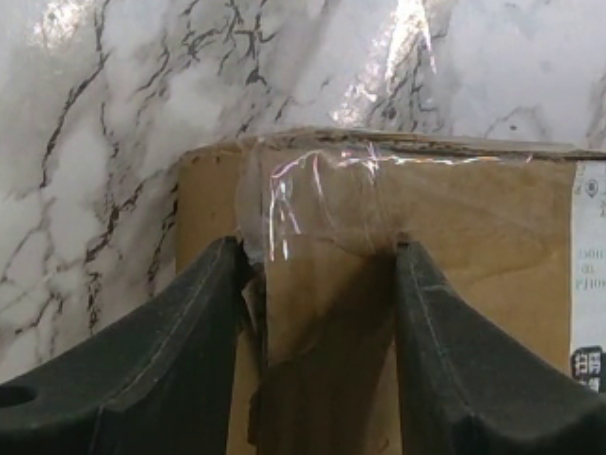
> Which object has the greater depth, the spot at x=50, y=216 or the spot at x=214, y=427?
The spot at x=50, y=216, it's more distant.
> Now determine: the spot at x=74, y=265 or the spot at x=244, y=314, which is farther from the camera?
The spot at x=74, y=265, it's more distant.
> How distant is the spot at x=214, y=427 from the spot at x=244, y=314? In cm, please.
Looks like 2.9 cm.
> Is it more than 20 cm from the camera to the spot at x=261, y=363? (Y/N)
N.
